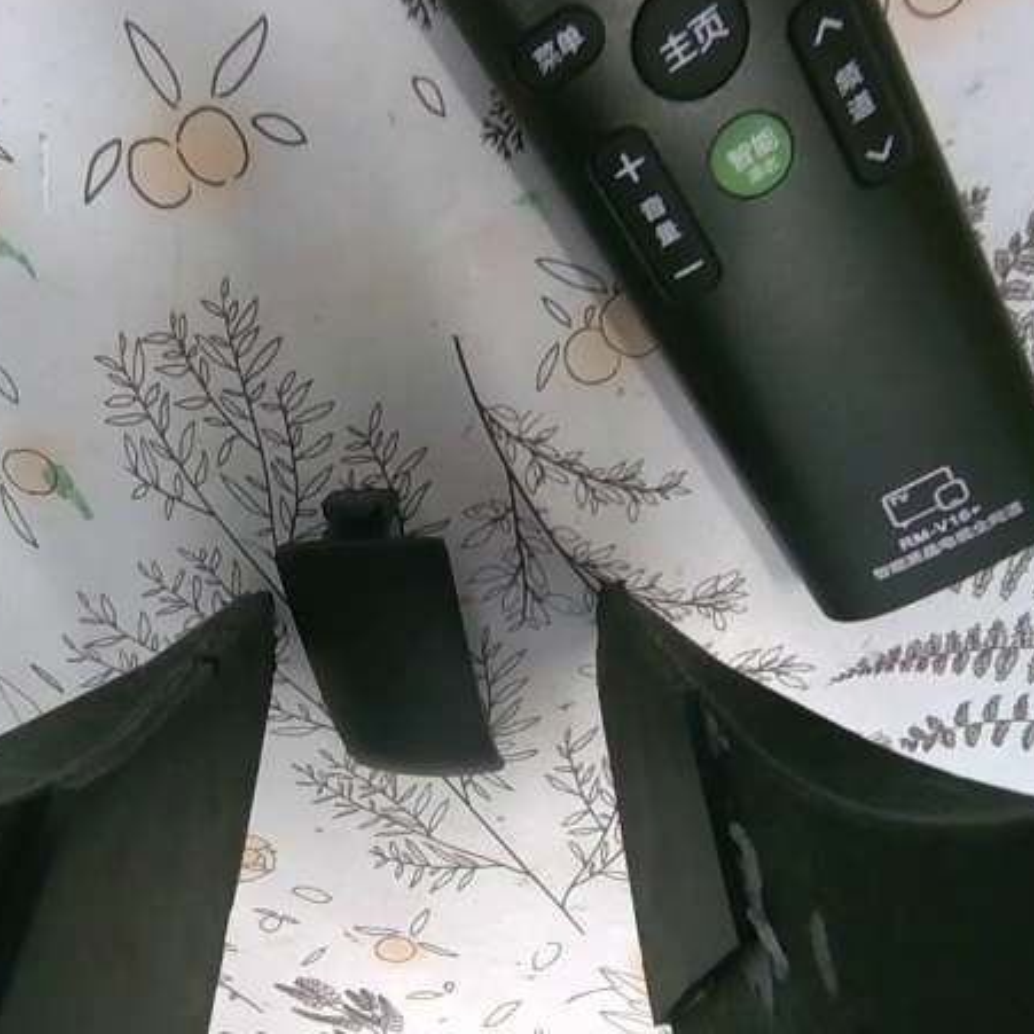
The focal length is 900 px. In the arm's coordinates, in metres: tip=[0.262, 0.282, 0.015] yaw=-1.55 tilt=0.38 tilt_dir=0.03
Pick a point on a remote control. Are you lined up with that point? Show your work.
Remote control: pixel (709, 88)
Where the gripper would land: (435, 609)
Gap right in the image ≈ 0.031 m
Gap up in the image ≈ 0.080 m
Image right, in the arm's axes = (cos(yaw), sin(yaw)) = (cos(-1.55), sin(-1.55)) = (0.021, -1.000)
Image up, in the arm's axes = (-sin(yaw), cos(yaw)) = (1.000, 0.021)
Move = gap right * image right + gap up * image up = 0.031 * (0.021, -1.000) + 0.080 * (1.000, 0.021) = (0.081, -0.029) m
Target = tip + move = (0.262, 0.282) + (0.081, -0.029) = (0.343, 0.253) m
Length of the move = sqrt(0.081^2 + (-0.029)^2) = 0.086 m
Lined up (within 0.02 m)? 0.086 >= 0.02, so no
